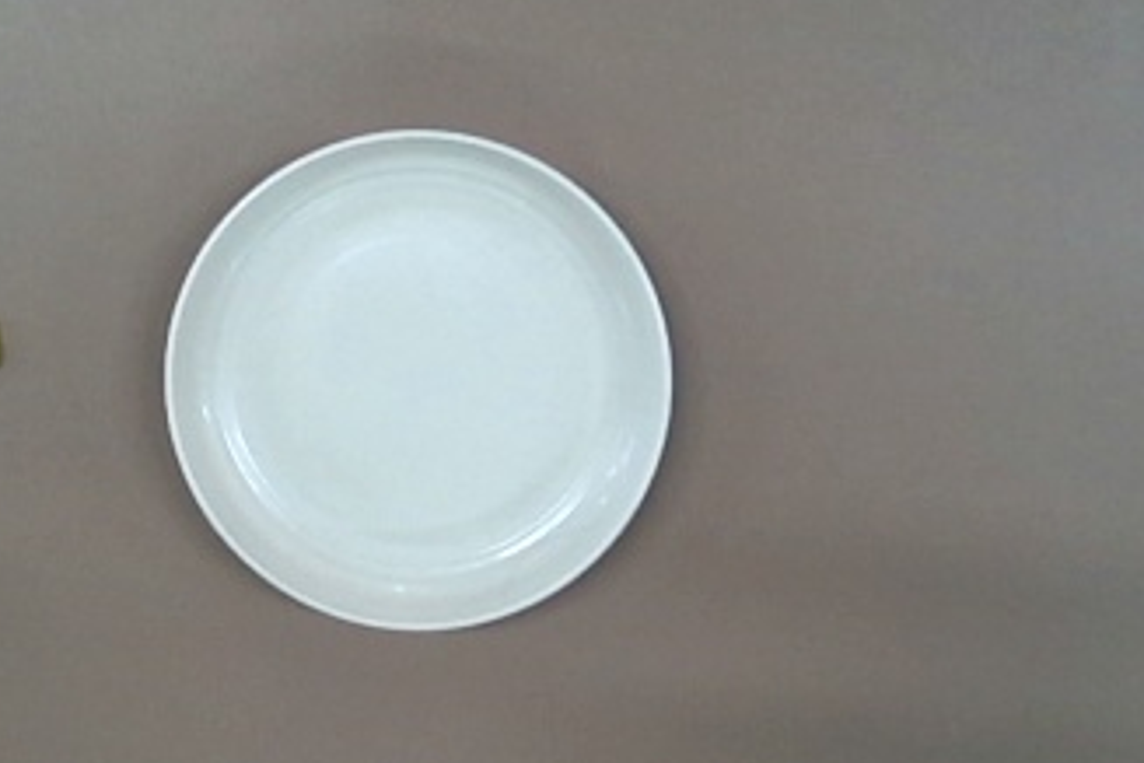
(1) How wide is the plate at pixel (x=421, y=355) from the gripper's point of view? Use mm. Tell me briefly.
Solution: The span of the plate at pixel (x=421, y=355) from edge to edge is 199 millimeters.
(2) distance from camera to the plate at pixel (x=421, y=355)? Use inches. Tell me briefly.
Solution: In this image, the depth of the plate at pixel (x=421, y=355) is roughly 21.8 inches.
